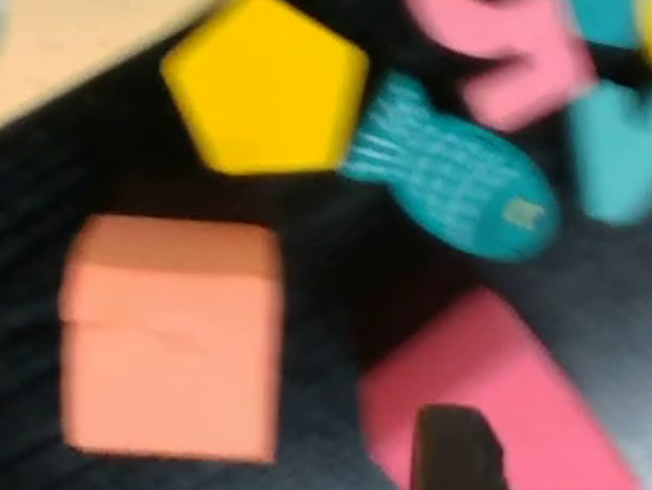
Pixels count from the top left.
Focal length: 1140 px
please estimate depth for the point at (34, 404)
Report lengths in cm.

24.4 cm.

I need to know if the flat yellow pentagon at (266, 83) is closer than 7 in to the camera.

No.

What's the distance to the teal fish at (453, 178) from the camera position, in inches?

9.1 in.

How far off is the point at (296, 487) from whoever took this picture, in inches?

9.8 in.

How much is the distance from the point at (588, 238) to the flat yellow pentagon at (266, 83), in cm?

7.5 cm.

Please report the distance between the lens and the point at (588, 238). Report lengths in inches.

9.5 in.

